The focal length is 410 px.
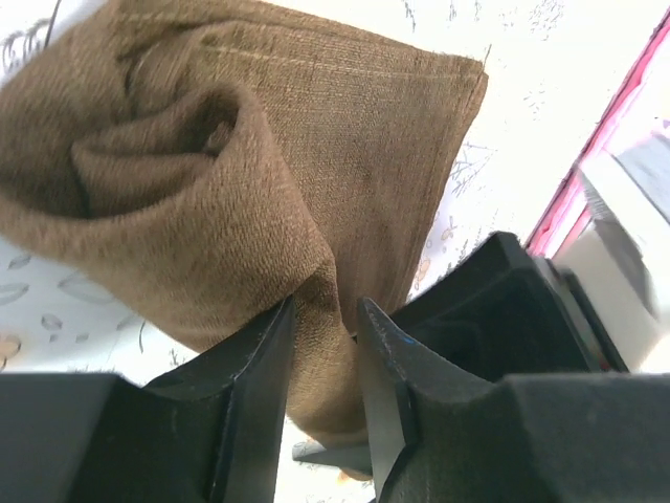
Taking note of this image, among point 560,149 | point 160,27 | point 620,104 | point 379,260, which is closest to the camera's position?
point 160,27

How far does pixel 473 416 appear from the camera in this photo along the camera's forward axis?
3.9cm

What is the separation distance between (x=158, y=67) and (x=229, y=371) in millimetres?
73

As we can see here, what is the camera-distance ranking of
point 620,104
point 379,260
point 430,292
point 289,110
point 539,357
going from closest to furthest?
point 289,110
point 539,357
point 430,292
point 379,260
point 620,104

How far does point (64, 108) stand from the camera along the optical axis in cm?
8.7

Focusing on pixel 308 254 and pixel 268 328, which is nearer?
pixel 268 328

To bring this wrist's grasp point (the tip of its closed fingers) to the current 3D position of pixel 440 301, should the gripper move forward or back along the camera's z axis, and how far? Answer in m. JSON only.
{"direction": "forward", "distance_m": 0.029}

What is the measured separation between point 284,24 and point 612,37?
294 mm

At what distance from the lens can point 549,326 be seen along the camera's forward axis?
6.04 inches

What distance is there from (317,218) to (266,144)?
51 millimetres

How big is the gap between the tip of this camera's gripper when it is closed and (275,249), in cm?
3.7

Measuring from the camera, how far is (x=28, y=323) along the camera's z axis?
0.108 m

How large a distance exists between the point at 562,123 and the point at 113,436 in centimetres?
35.5

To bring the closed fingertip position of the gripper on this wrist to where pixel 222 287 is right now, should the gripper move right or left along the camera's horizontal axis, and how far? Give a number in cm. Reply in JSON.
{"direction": "left", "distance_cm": 2.8}

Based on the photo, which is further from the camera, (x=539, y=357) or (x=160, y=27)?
(x=539, y=357)

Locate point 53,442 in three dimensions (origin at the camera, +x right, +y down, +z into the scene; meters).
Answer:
(-0.020, 0.014, 0.030)

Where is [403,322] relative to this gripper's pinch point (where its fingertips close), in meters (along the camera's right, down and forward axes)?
(0.036, 0.012, 0.036)

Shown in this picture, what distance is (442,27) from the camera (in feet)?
0.534

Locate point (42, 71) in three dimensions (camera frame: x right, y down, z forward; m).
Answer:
(-0.058, -0.037, 0.082)

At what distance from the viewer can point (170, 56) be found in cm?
9.8

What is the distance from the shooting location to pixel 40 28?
8.1 cm

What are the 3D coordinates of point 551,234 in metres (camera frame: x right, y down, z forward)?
(0.212, -0.020, 0.384)

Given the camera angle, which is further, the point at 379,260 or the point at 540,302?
the point at 379,260

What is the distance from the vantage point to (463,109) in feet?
0.650

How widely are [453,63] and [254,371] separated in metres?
0.159

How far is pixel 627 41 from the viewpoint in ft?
1.033

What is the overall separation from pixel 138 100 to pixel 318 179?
0.071 metres
